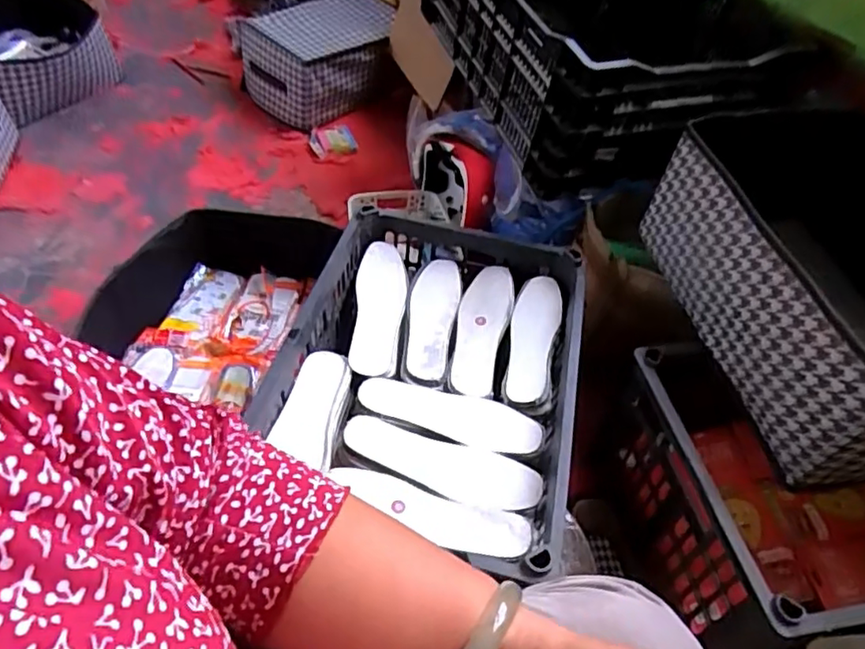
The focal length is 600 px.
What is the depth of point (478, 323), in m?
0.801
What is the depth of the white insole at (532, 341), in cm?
80.1
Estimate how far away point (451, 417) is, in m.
0.719
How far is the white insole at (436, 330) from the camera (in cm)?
82.2
